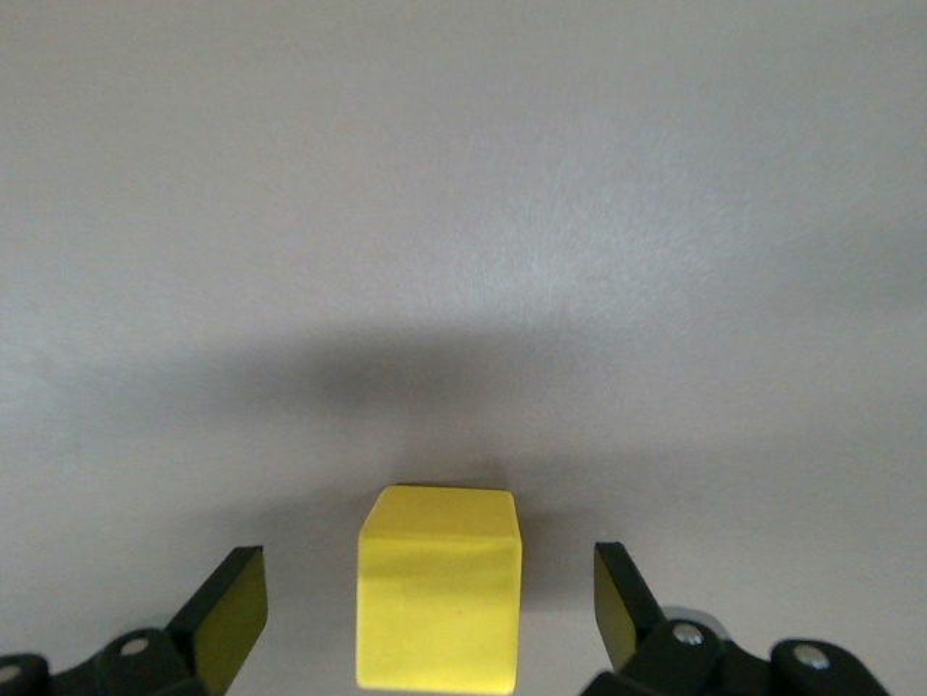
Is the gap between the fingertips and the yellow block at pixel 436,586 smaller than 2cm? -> yes
